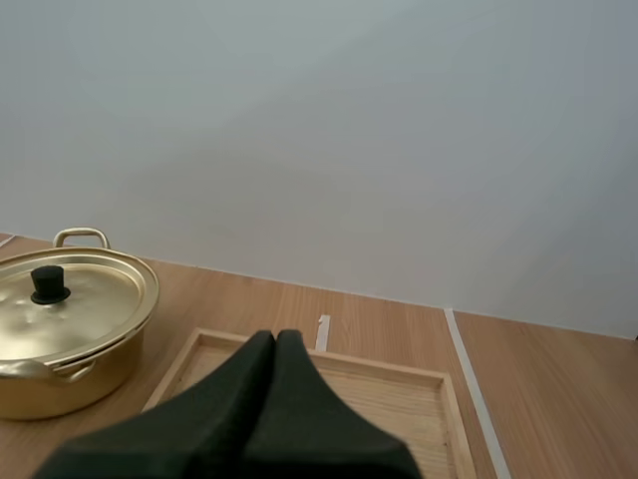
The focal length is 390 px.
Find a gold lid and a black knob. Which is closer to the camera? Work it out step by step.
Gold lid: at (112, 284), depth ≈ 35.9 cm
Black knob: at (47, 278), depth ≈ 31.0 cm
Comparison: 31.0 < 35.9
Closer: black knob
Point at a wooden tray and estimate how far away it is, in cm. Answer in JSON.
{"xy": [411, 403], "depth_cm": 36.2}
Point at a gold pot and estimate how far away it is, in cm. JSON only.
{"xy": [78, 304], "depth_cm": 32.2}
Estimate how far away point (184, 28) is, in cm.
40.5
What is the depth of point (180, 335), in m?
0.41
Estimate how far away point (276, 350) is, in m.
0.10
